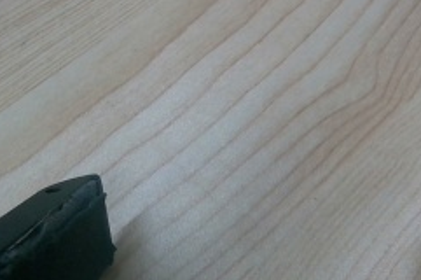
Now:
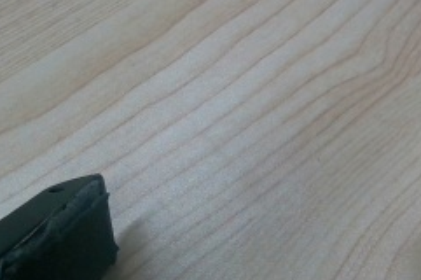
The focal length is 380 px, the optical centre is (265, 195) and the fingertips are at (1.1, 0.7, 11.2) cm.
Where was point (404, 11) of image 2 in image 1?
[391, 31]
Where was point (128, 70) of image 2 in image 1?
[107, 113]
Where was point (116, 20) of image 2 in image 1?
[91, 57]
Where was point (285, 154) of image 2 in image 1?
[281, 192]
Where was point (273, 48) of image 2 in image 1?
[259, 79]
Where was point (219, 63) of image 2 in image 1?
[203, 99]
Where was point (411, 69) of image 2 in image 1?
[403, 93]
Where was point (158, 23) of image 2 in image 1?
[136, 58]
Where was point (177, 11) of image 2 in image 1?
[155, 44]
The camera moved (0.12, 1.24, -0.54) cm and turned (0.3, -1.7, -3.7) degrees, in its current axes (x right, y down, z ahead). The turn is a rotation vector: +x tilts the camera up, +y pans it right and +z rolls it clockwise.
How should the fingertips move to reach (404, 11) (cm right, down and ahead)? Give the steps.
Match in image 1: (391, 31)
Lens distortion: small
Corrected for the turn = (391, 31) rotated by (-0.3, 1.7, 3.7) degrees = (414, 41)
Parallax in y = 41 - 11 = 30 px
Pixels from centre = 41 - 195 = -154 px
Depth = (focal length × move down - pixels from centre × move ahead) / parallax = (380 × 1.24 - (-154) × (-0.54)) / 30 = (471.2 - 83.16) / 30 = 388.04 / 30 = 12.9 cm
Right of the camera = (x - centre x) × depth / focal length = (404 - 265) × 12.9 / 380 = 4.7 cm
Down from the camera = (y - centre y) × depth / focal length = (11 - 195) × 12.9 / 380 = -6.2 cm
From the fingertips = (right, down, depth) - fingertips = (4.7, -6.2, 12.9) - (1.1, 0.7, 11.2) = (3.6, -6.9, 1.7) cm
Between the fingers? no
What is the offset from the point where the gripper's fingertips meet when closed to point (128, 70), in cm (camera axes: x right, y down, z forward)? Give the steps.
Match in image 1: (107, 113)
Lens distortion: small
Corrected for the turn = (107, 113) rotated by (-0.3, 1.7, 3.7) degrees = (126, 106)
Parallax in y = 106 - 70 = 36 px
Pixels from centre = 106 - 195 = -89 px
Depth = (focal length × move down - pixels from centre × move ahead) / parallax = (380 × 1.24 - (-89) × (-0.54)) / 36 = (471.2 - 48.06) / 36 = 423.14 / 36 = 11.8 cm
Right of the camera = (x - centre x) × depth / focal length = (128 - 265) × 11.8 / 380 = -4.3 cm
Down from the camera = (y - centre y) × depth / focal length = (70 - 195) × 11.8 / 380 = -3.9 cm
From the fingertips = (right, down, depth) - fingertips = (-4.3, -3.9, 11.8) - (1.1, 0.7, 11.2) = (-5.4, -4.6, 0.6) cm
Between the fingers? no
